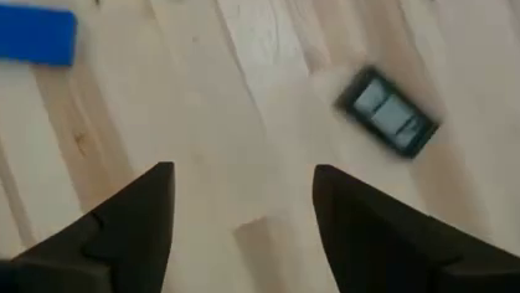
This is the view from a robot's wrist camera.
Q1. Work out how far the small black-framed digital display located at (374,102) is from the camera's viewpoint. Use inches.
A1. Roughly 10.6 in.

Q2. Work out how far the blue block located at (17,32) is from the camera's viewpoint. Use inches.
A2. Roughly 9.9 in.

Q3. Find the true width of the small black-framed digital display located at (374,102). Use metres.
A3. About 0.034 m.

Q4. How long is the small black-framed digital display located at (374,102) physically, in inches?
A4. Around 2.5 in long.

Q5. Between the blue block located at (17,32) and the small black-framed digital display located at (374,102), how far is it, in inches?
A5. Just about 9.3 in.

